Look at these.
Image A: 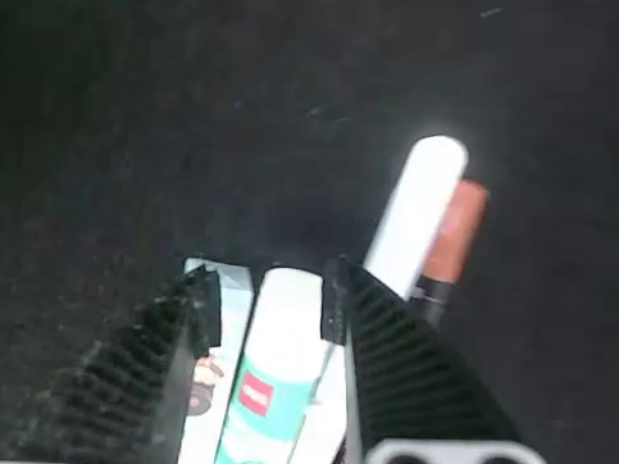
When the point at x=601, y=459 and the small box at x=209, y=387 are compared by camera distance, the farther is the point at x=601, y=459.
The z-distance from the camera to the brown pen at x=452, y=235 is 15 centimeters.
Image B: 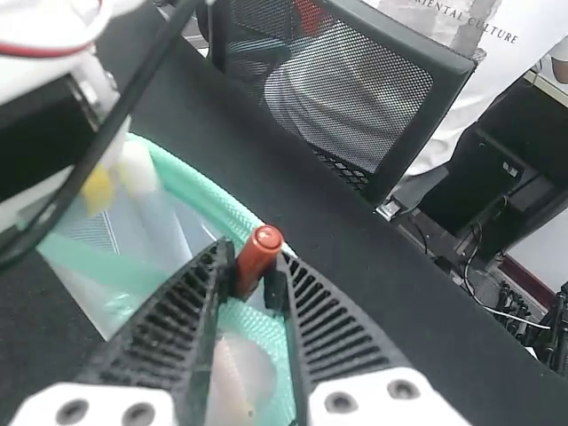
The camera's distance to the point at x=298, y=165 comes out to 41 centimeters.
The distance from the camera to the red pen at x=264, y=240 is 12 centimeters.
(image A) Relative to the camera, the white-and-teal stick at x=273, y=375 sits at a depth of 14 centimeters.
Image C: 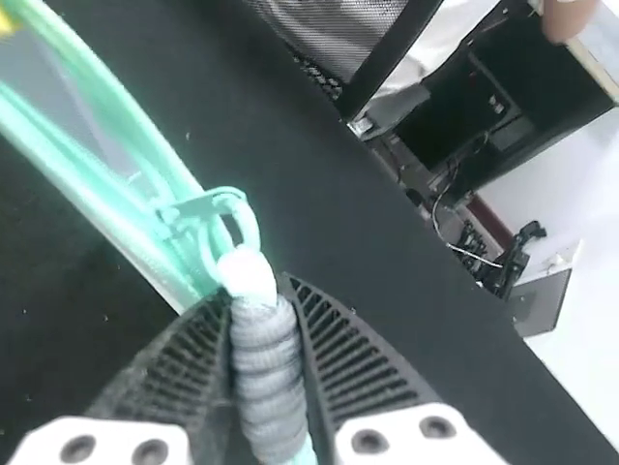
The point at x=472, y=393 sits 42 centimeters from the camera.
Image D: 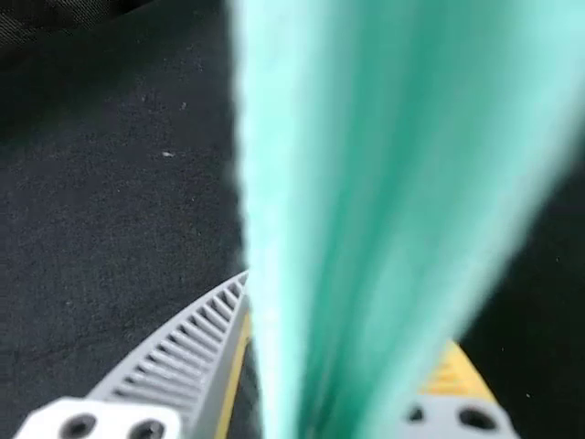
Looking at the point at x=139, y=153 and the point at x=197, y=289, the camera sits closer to the point at x=197, y=289.
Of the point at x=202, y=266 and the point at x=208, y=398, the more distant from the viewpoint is the point at x=202, y=266.
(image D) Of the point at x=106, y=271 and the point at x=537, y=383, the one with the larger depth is the point at x=106, y=271.
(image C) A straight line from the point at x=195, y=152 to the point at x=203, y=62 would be 11 centimeters long.
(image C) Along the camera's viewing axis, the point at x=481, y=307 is 47 centimeters out.
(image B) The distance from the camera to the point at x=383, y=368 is 9 centimeters.
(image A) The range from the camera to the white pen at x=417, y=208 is 14 centimeters.
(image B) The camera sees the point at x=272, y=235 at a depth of 12 centimeters.
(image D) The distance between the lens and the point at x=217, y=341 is 9 centimeters.
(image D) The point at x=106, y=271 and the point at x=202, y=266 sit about 7 centimeters from each other.
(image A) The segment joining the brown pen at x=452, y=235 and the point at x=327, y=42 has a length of 6 centimeters.
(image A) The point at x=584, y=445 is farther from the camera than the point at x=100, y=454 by 10 centimeters.
